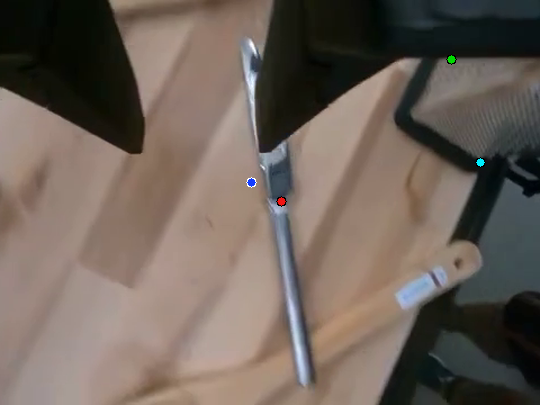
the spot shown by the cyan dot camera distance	29 cm
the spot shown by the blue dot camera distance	24 cm
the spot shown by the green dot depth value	26 cm
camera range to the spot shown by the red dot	24 cm
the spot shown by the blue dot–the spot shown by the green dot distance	16 cm
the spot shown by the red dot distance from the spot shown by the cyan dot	16 cm
